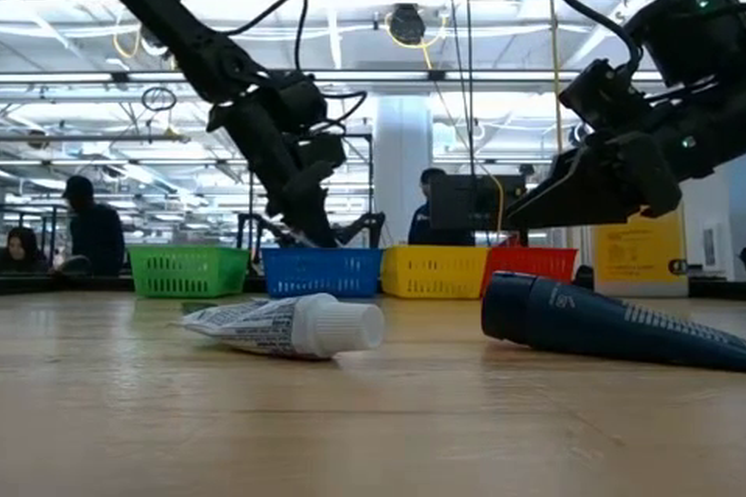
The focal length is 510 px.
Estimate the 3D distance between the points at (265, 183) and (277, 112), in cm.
9.4
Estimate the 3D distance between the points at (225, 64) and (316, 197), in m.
0.18
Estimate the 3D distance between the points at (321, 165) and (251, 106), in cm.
12.8
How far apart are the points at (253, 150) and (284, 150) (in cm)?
3.7
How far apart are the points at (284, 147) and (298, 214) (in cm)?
8.3
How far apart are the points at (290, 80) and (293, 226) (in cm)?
19.1
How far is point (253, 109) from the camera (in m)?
0.60
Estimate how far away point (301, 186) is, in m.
0.54
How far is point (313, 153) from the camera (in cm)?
61.9
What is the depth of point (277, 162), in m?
0.60
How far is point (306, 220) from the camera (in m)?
0.61
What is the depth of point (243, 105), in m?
0.60
